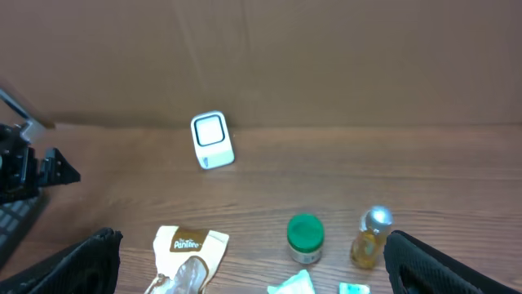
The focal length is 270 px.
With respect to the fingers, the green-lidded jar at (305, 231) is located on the right.
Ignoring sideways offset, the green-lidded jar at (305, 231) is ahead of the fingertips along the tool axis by 290 mm.
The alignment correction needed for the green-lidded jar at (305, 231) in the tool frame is 80 mm to the right and 259 mm down.
